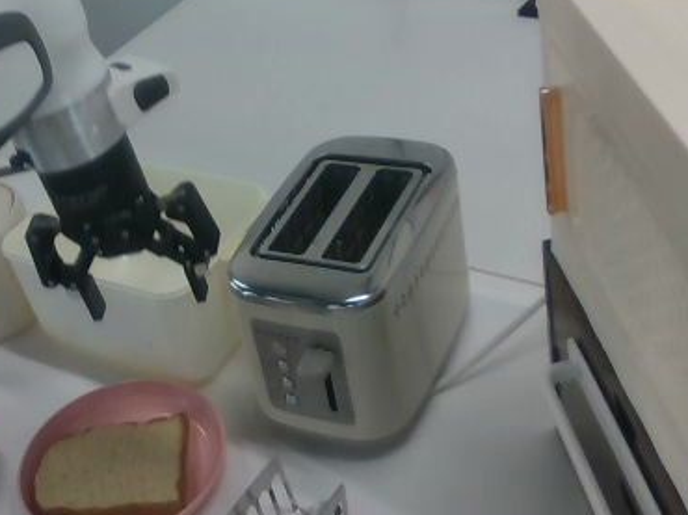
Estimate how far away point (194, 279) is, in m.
0.90
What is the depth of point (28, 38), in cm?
73.4
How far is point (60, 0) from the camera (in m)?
0.77
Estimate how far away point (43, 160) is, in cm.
81.5
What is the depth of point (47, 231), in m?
0.90
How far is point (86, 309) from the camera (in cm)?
94.3
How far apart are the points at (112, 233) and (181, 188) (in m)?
0.07
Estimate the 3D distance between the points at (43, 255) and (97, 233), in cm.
5.5
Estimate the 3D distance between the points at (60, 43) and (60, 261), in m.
0.23
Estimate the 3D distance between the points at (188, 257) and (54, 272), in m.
0.11
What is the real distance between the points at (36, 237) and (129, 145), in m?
0.11
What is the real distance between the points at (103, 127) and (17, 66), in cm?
10.4
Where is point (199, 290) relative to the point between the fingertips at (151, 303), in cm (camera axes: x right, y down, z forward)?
4.0, -1.4, -3.0
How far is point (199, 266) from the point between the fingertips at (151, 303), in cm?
6.5
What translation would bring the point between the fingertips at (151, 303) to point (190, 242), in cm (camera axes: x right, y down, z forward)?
3.2, -5.3, -3.5
